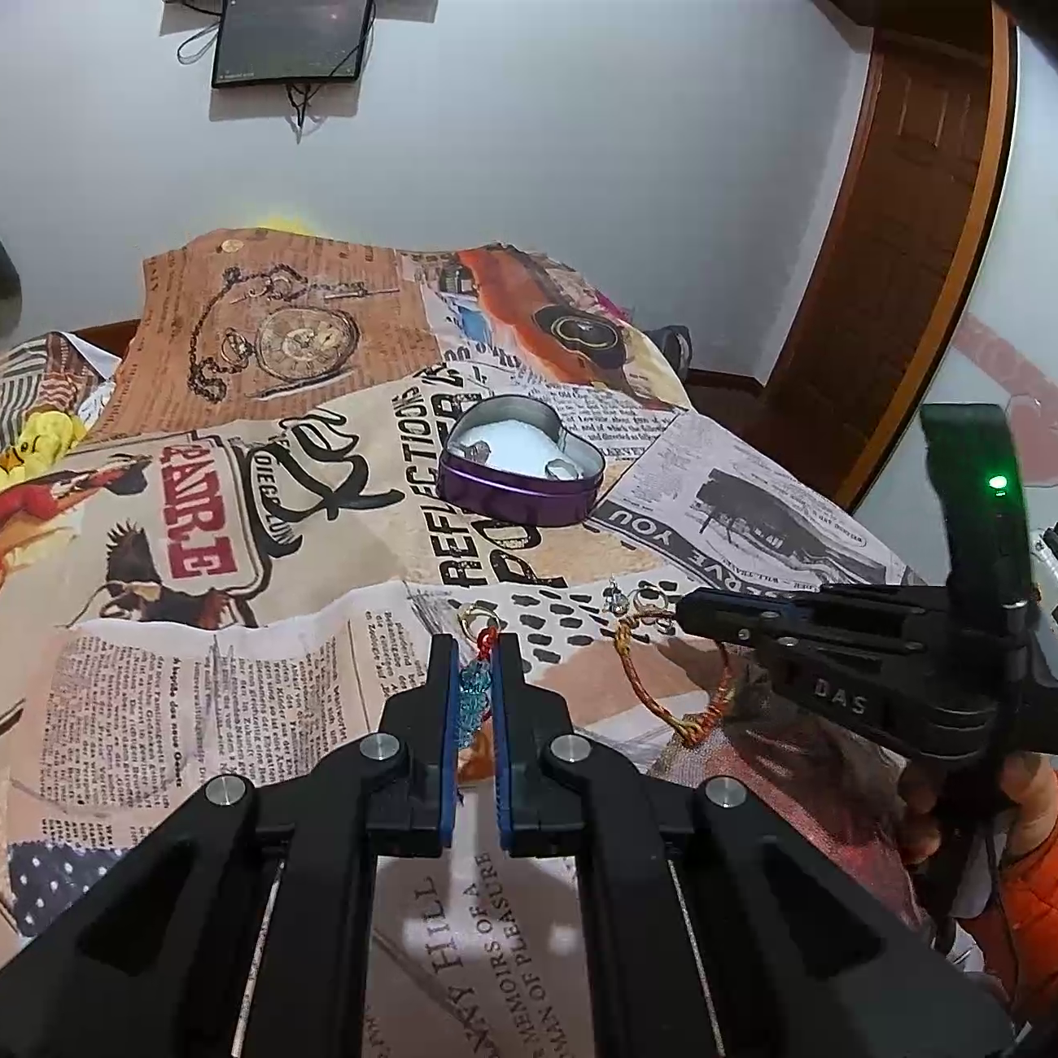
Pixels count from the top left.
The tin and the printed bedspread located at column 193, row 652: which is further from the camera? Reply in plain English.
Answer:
Out of the tin and the printed bedspread, the one further from the camera is the tin.
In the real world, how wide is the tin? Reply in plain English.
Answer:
The estimated width of the tin is 9.6cm.
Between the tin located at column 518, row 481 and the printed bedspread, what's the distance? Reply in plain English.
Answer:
The distance separating the tin and the printed bedspread is roughly 19.0cm.
